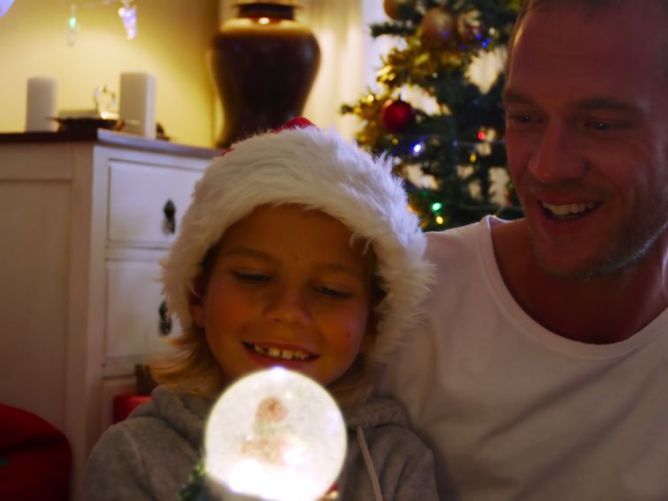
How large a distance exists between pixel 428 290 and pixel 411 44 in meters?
1.77

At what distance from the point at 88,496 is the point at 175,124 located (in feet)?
8.91

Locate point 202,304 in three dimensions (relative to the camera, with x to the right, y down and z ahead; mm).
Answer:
(-169, 69, 1327)

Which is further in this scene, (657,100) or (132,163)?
(132,163)

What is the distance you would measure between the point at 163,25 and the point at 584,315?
259cm

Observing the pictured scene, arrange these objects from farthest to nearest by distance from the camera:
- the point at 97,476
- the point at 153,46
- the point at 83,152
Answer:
the point at 153,46, the point at 83,152, the point at 97,476

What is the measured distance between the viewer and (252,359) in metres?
1.17

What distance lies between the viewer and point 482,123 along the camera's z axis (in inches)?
116

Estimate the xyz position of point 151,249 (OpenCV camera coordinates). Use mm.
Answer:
(-484, -4, 2735)

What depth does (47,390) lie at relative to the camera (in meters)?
2.58

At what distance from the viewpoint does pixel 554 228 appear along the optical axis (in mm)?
1335

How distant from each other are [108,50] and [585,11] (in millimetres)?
2388

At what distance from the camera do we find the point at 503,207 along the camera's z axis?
275 centimetres

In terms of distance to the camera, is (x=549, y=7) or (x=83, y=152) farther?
(x=83, y=152)

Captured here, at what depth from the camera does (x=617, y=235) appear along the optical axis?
4.42 ft

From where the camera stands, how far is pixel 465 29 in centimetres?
288

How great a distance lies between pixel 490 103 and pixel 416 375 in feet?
5.30

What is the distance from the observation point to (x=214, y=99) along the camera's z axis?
3946 millimetres

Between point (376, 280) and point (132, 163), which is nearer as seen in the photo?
point (376, 280)

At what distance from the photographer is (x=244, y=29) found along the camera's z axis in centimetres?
325

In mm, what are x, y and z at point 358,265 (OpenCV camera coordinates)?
(29, 19, 1268)

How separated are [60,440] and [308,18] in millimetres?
2101

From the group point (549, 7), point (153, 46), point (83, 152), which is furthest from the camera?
point (153, 46)
